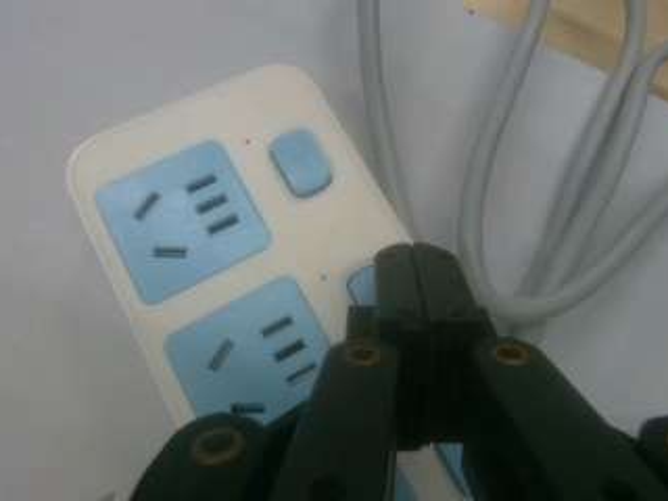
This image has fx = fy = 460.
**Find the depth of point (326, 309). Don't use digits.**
eleven centimetres

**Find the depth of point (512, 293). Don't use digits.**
fifteen centimetres

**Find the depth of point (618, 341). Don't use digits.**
fourteen centimetres

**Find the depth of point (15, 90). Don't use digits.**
sixteen centimetres

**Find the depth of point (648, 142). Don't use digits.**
seventeen centimetres

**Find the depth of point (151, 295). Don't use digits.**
twelve centimetres

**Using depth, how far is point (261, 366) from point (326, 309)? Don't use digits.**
two centimetres

